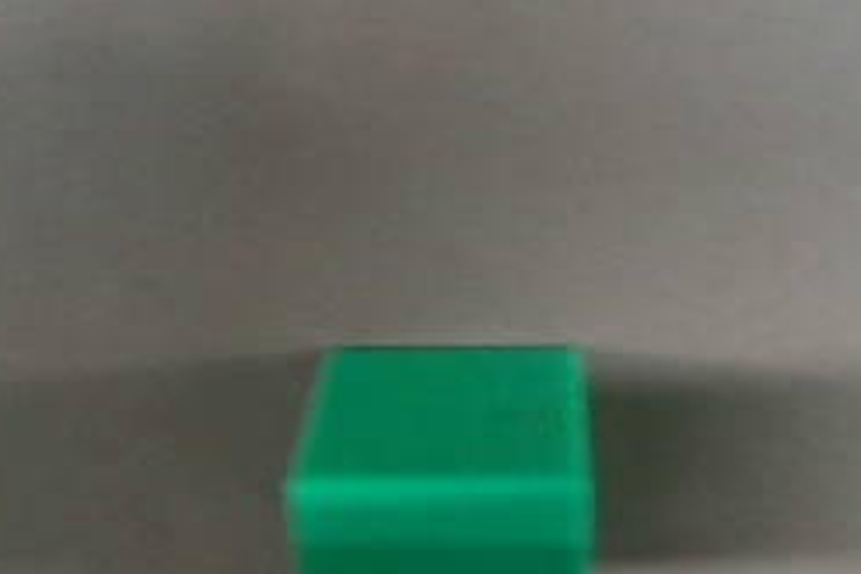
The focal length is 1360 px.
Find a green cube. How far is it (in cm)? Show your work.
Pixel: (435, 488)
Opposite edges: (292, 535), (589, 535)
Apparent size = 589 - 292 = 297 px
True size ≈ 3.4 cm
Depth = focal length · true size / apparent size = 1360 · 3.4 / 297 = 15.6 cm
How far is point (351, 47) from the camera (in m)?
0.171
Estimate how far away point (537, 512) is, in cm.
15.4
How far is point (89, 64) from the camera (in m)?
0.172
